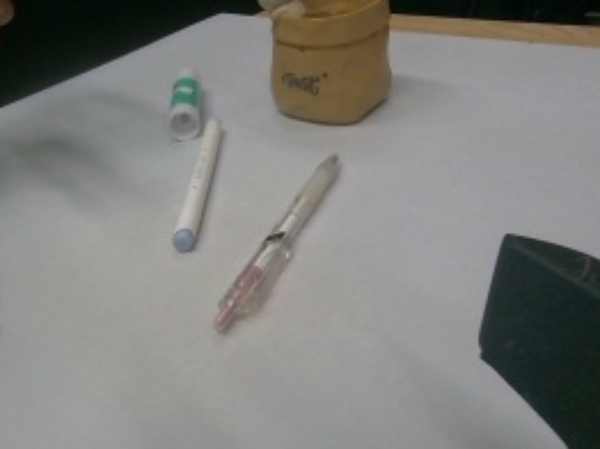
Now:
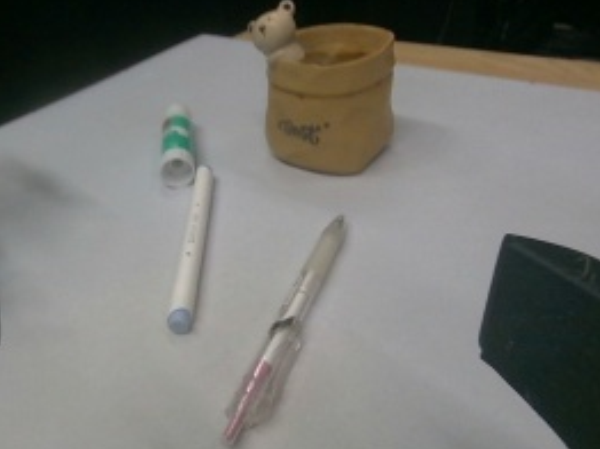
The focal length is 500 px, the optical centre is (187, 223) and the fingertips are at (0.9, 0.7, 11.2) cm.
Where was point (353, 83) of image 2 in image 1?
[350, 34]
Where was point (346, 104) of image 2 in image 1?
[344, 54]
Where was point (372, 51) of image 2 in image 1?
[368, 4]
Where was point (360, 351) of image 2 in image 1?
[346, 269]
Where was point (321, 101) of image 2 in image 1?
[320, 52]
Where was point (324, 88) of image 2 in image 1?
[322, 39]
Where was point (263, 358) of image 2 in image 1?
[255, 264]
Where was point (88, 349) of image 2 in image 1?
[101, 265]
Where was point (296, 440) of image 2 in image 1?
[280, 327]
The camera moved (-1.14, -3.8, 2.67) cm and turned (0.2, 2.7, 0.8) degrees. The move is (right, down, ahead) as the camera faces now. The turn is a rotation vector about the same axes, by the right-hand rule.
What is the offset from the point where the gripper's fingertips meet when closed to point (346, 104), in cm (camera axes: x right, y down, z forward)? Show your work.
Same point in image 1: (344, 54)
Lens distortion: small
Without the rotation = (344, 54) rotated by (-0.2, -2.7, -0.8) degrees = (316, 56)
Shift in y = 56 - 104 = -48 px
Pixels from centre = 56 - 223 = -167 px
Depth = (focal length × move down - pixels from centre × move ahead) / shift = (500 × (-3.8) - (-167) × 2.67) / (-48) = (-1900 - (-445.89)) / (-48) = -1454.11 / (-48) = 30.3 cm
Right of the camera = (x - centre x) × depth / focal length = (346 - 187) × 30.3 / 500 = 9.6 cm
Down from the camera = (y - centre y) × depth / focal length = (104 - 223) × 30.3 / 500 = -7.2 cm
From the fingertips = (right, down, depth) - fingertips = (9.6, -7.2, 30.3) - (0.9, 0.7, 11.2) = (8.7, -7.9, 19.1) cm
Between the fingers? no
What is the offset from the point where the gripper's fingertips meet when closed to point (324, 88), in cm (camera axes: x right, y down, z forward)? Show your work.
Same point in image 1: (322, 39)
Lens distortion: small
Without the rotation = (322, 39) rotated by (-0.2, -2.7, -0.8) degrees = (294, 41)
Shift in y = 41 - 88 = -47 px
Pixels from centre = 41 - 223 = -182 px
Depth = (focal length × move down - pixels from centre × move ahead) / shift = (500 × (-3.8) - (-182) × 2.67) / (-47) = (-1900 - (-485.94)) / (-47) = -1414.06 / (-47) = 30.1 cm
Right of the camera = (x - centre x) × depth / focal length = (324 - 187) × 30.1 / 500 = 8.2 cm
Down from the camera = (y - centre y) × depth / focal length = (88 - 223) × 30.1 / 500 = -8.1 cm
From the fingertips = (right, down, depth) - fingertips = (8.2, -8.1, 30.1) - (0.9, 0.7, 11.2) = (7.3, -8.8, 18.9) cm
Between the fingers? no
